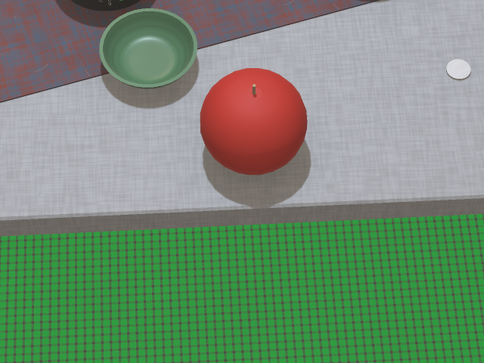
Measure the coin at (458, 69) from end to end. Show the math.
Real size ≈ 2.0 cm
Endpoints: (446, 69), (470, 69)
Apparent size = 470 - 446 = 24 px
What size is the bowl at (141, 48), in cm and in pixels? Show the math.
Real size ≈ 7.9 cm
Endpoints: (99, 48), (197, 48)
Apparent size = 197 - 99 = 98 px
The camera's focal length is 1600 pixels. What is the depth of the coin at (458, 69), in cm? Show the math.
Depth = focal length * real size / apparent size = 1600 * 2.0 / 24 = 133.3 cm
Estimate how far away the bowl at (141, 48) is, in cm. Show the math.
Depth = focal length * real size / apparent size = 1600 * 7.9 / 98 = 129.0 cm
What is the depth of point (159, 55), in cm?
131.3
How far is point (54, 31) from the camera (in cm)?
133.1
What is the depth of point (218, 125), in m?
1.208
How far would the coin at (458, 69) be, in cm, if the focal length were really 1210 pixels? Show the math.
Depth = focal length * real size / apparent size = 1210 * 2.0 / 24 = 100.8 cm
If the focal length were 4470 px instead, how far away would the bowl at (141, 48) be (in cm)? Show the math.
Depth = focal length * real size / apparent size = 4470 * 7.9 / 98 = 360.3 cm
